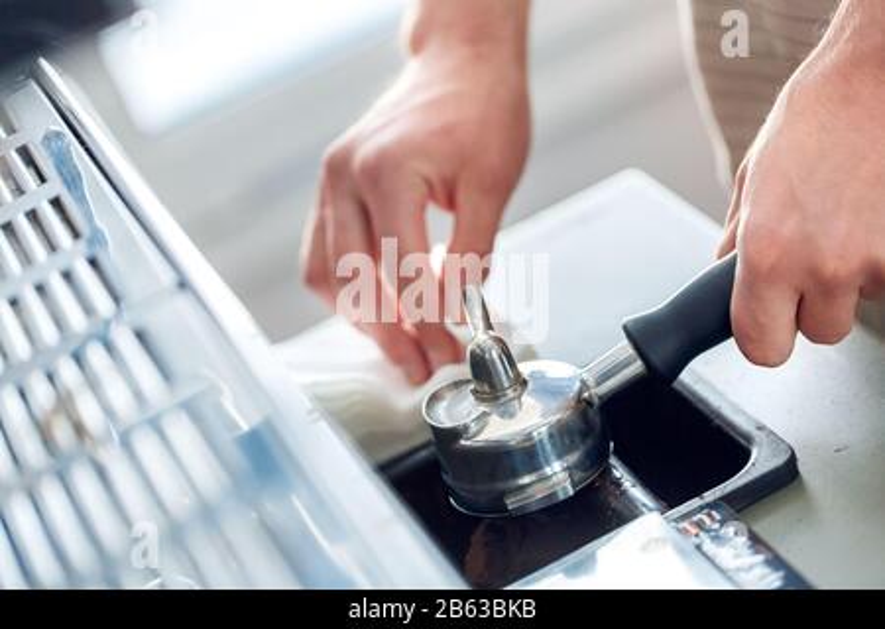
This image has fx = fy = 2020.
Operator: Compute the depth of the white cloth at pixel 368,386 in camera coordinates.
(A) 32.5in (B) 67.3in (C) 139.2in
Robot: (A)
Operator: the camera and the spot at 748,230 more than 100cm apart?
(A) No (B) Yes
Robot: (A)
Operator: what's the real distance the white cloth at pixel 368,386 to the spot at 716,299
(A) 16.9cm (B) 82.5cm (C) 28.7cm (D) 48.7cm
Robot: (A)
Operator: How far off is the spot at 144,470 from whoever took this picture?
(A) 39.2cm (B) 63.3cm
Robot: (B)
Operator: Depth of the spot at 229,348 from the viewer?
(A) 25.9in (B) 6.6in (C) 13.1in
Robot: (A)
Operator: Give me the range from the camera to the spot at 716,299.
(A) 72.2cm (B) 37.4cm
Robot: (A)
